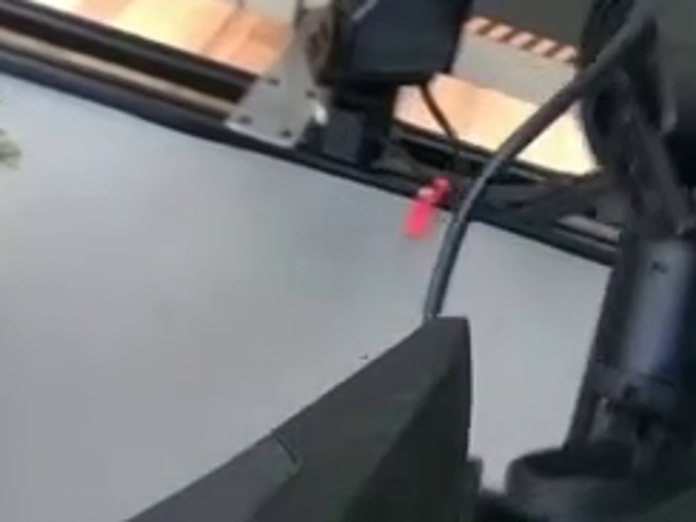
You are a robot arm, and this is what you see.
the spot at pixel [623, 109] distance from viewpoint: 11.7 in.
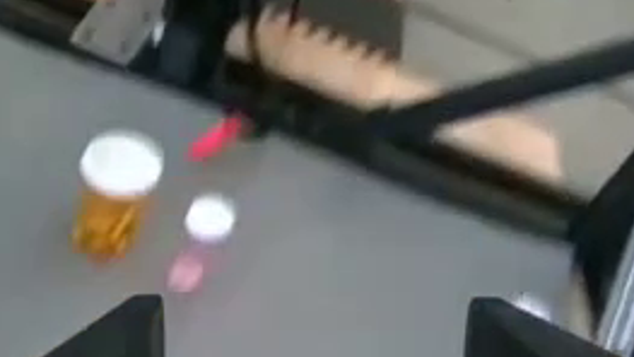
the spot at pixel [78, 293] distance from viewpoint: 17.4 in.
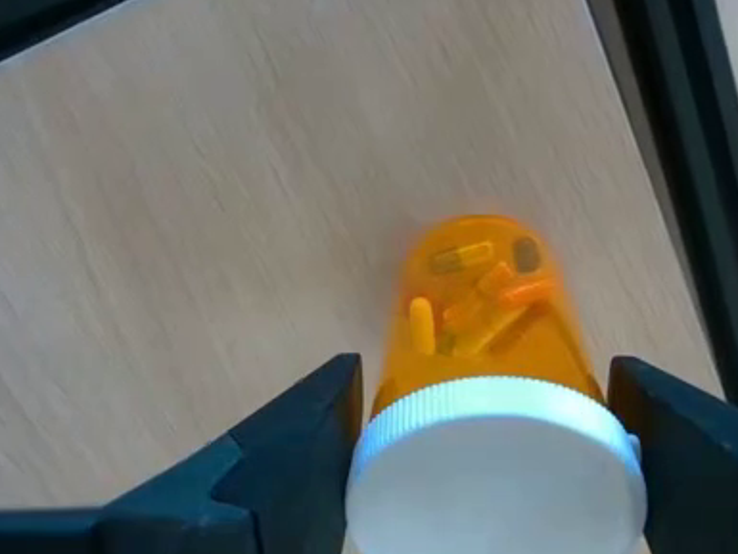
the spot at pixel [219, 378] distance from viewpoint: 6.3 in.
